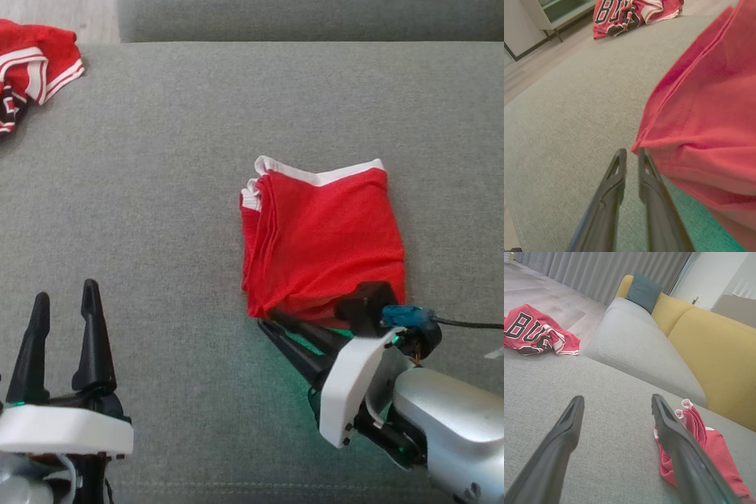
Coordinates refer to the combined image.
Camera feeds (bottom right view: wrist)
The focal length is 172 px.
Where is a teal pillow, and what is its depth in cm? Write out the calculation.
Position in the image: (643, 292)
Endpoints: (630, 287), (657, 298)
Apparent size = √((657 − 630)² + (298 − 287)²) = 29 px
Actual size ≈ 43.9 cm
Distance = focal length × actual size / apparent size = 172 × 43.9 / 29 = 260.4 cm
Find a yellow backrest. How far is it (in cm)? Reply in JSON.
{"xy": [743, 371], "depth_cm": 67.8}
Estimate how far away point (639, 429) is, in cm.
29.9
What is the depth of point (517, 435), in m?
0.204
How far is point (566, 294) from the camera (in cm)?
269.7
